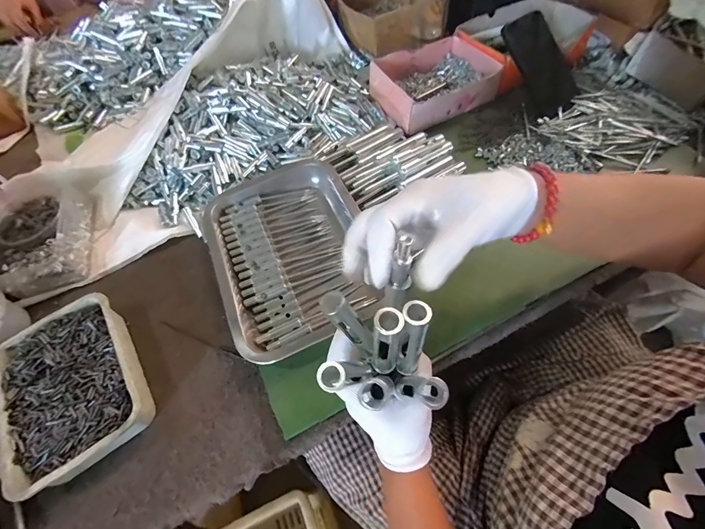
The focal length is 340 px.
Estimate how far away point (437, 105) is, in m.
0.52
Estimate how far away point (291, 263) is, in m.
0.41
